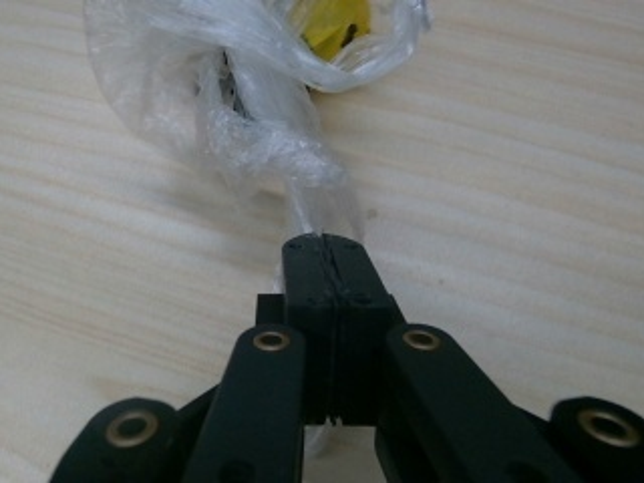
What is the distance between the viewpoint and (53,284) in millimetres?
120

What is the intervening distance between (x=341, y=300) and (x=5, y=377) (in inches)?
3.81

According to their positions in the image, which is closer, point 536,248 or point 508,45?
point 536,248

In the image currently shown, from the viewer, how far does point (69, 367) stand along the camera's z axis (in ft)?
0.36

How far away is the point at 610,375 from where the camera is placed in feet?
0.40

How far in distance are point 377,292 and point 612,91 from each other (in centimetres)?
13.6

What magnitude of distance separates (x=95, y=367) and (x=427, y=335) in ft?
0.29

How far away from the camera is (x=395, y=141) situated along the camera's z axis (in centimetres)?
14.6

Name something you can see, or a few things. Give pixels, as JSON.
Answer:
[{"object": "crumpled plastic bag", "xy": [258, 111]}]

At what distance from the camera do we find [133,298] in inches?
4.71

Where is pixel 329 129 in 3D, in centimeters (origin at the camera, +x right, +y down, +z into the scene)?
(0.2, -3.7, 14.7)

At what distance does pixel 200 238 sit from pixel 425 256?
67 mm

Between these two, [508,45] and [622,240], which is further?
[508,45]

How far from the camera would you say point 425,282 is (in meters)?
0.13

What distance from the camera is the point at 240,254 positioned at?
12.7 cm

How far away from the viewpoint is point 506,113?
0.15 metres

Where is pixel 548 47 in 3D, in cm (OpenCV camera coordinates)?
(8.2, -7.1, 16.7)

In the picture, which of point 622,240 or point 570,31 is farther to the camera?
point 570,31
